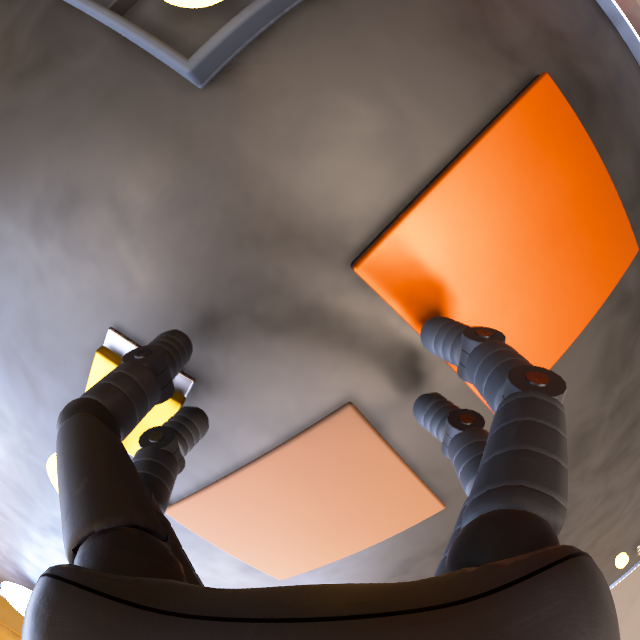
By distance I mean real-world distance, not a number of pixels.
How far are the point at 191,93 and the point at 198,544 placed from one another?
10.90 inches

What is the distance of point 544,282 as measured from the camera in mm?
131

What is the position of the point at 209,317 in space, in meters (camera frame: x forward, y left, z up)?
(0.137, 0.048, 0.001)

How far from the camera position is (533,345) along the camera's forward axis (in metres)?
0.14

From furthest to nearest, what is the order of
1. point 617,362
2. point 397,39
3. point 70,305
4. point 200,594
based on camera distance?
point 617,362, point 70,305, point 397,39, point 200,594

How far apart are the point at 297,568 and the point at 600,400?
26.2cm

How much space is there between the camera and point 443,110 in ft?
0.37

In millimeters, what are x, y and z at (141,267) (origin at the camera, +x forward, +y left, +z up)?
(127, 78, 23)

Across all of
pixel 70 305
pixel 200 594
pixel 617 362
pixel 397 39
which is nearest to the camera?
pixel 200 594

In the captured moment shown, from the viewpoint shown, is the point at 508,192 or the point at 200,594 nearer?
the point at 200,594

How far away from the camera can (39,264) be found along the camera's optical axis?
4.78 inches

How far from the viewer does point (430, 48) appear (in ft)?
0.34

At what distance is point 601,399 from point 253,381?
9.54 inches

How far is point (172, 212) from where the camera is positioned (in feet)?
0.40

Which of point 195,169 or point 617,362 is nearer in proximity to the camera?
point 195,169

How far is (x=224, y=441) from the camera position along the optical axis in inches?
6.28

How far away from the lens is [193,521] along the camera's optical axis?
0.18 meters

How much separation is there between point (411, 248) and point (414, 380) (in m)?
0.07

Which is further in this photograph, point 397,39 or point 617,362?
point 617,362

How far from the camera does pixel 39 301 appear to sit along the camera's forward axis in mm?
127

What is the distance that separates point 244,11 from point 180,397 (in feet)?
0.54

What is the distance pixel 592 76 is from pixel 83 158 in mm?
269

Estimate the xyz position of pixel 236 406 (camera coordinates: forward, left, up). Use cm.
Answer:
(15.3, 4.1, -4.2)
